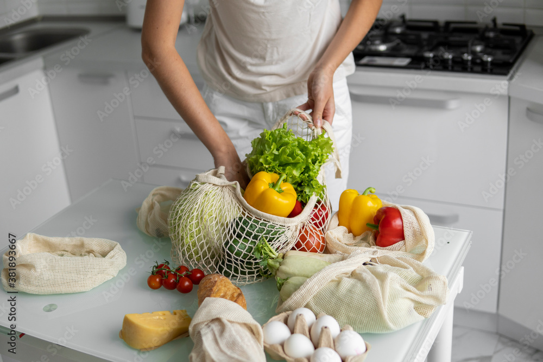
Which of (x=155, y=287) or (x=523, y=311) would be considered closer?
(x=155, y=287)

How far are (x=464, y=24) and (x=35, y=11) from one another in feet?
6.52

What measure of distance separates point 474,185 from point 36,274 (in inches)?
51.8

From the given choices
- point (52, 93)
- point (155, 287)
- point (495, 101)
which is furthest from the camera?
point (52, 93)

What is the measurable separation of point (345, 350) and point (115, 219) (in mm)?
625

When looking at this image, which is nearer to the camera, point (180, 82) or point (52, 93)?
point (180, 82)

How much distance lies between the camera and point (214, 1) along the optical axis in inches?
47.8

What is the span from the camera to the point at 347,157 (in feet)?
4.70

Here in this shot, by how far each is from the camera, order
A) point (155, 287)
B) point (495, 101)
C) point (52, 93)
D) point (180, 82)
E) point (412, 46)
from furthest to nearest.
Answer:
point (52, 93)
point (412, 46)
point (495, 101)
point (180, 82)
point (155, 287)

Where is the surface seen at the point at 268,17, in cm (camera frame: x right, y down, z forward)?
(-1, -36, 120)

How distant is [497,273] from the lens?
1.75 metres

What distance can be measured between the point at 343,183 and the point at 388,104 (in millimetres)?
436

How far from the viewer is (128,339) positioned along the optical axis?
756mm

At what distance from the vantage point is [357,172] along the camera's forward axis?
1864 millimetres

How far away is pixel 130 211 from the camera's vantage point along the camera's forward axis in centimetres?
115

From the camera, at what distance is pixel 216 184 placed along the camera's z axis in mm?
901

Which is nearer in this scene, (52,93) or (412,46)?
(412,46)

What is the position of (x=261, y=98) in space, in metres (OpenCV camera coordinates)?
(-0.02, -0.20, 1.30)

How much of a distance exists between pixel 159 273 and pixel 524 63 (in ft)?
4.34

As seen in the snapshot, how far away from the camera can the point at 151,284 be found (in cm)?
88

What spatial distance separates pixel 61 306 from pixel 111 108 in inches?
54.6

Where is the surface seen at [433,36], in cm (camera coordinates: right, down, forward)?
(57, -51, 191)

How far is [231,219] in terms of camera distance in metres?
0.87
